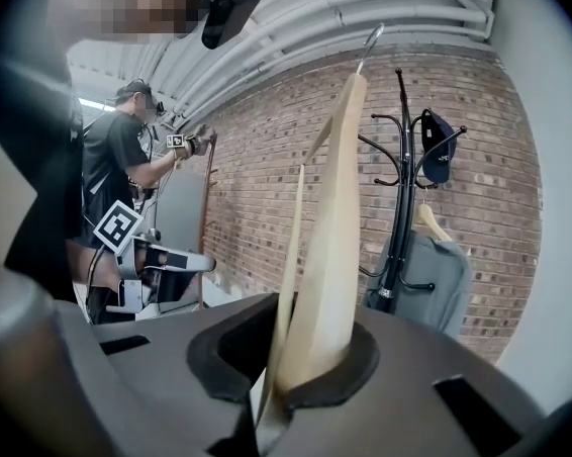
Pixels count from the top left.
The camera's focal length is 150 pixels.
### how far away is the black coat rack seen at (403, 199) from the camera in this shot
42.0 centimeters

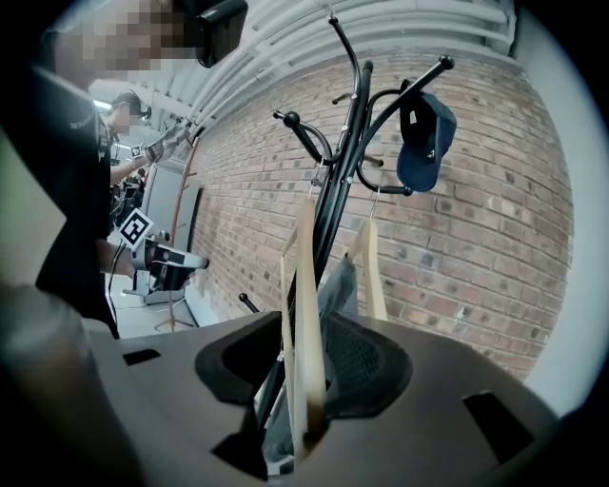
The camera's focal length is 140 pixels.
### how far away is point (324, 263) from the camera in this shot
24.0 centimeters

